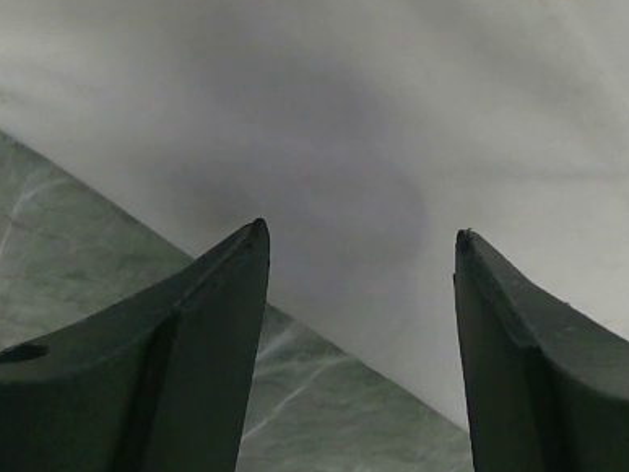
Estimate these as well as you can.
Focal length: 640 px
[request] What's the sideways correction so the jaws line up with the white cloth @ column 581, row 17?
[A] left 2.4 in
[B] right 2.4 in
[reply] [B] right 2.4 in
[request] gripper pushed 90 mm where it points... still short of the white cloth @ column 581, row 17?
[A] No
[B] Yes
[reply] [A] No
